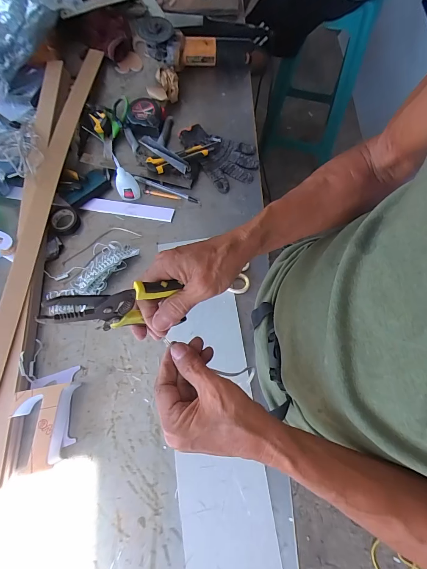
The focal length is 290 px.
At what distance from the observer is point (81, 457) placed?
1.557ft

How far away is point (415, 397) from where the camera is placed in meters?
0.247

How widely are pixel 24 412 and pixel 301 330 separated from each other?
1.577 ft

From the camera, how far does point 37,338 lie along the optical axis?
0.535 metres

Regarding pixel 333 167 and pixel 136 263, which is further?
pixel 136 263

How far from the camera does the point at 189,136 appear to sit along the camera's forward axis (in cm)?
67.4

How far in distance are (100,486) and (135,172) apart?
1.959 ft

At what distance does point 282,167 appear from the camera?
65.01 inches

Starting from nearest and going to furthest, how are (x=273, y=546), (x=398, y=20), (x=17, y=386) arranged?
(x=273, y=546) < (x=17, y=386) < (x=398, y=20)

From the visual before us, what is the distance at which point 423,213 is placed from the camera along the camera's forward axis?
221mm

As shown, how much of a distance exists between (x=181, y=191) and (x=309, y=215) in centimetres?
37.1

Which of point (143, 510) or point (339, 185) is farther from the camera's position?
point (143, 510)

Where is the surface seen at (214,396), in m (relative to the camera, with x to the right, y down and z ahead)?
(0.001, 0.097, 0.254)

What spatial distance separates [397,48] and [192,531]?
1.888m

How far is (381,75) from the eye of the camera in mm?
1418

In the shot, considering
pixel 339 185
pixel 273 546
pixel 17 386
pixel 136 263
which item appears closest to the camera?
pixel 339 185

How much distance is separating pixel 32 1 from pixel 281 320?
78.5 cm

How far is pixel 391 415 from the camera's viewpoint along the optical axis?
26.3cm

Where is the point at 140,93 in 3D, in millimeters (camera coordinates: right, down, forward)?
(-189, -493, 750)

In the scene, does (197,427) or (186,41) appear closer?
(197,427)

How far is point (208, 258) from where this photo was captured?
0.919 ft

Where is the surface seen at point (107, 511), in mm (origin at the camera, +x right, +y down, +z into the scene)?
(-164, 351, 450)

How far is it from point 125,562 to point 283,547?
232 millimetres
